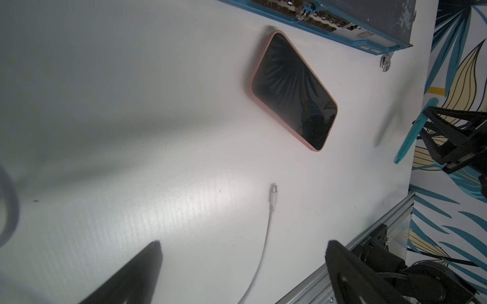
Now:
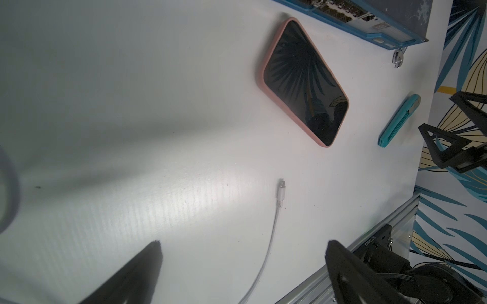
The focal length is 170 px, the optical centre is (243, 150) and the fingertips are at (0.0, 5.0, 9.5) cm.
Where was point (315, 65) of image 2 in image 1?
[302, 74]
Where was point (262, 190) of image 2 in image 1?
[254, 194]
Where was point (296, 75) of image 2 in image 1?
[284, 83]
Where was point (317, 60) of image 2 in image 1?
[305, 69]
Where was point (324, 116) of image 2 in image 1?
[319, 118]
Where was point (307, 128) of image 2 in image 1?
[296, 134]
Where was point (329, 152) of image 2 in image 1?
[321, 156]
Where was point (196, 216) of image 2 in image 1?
[190, 223]
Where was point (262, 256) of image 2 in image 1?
[257, 260]
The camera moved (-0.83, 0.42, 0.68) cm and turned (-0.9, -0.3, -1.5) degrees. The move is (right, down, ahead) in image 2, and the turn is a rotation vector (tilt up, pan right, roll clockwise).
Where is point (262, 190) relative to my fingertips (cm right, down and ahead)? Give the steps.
Match in image 1: (254, 194)
Lens distortion: small
Corrected for the turn = (254, 194) rotated by (0.9, 0.3, 1.5) degrees = (254, 191)
Shift in x = 254 − 262 = -8 px, too small to triangulate
Depth ≈ 20.1 cm
Right of the camera ≈ 2.2 cm
Down from the camera ≈ 4.4 cm
From the fingertips = (right, down, depth) − fingertips = (2.2, 4.4, 20.1) − (0.0, 5.0, 9.5) = (2.2, -0.6, 10.6) cm
Between the fingers? no
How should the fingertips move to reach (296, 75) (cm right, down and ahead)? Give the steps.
Match in image 1: (284, 83)
Lens distortion: small
Corrected for the turn = (284, 83) rotated by (0.9, 0.3, 1.5) degrees = (287, 81)
Shift in x = 287 − 296 = -9 px, too small to triangulate
Depth ≈ 18.4 cm
Right of the camera ≈ 5.8 cm
Down from the camera ≈ -7.6 cm
From the fingertips = (right, down, depth) − fingertips = (5.8, -7.6, 18.4) − (0.0, 5.0, 9.5) = (5.8, -12.6, 8.9) cm
Between the fingers? no
